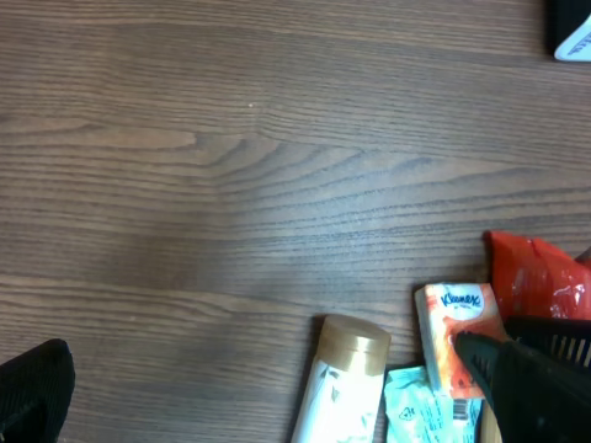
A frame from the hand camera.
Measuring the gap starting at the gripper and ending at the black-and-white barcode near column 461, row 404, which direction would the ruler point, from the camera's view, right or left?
Right
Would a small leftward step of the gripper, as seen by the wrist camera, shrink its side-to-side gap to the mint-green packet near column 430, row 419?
No
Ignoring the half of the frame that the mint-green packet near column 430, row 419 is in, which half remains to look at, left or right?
Left
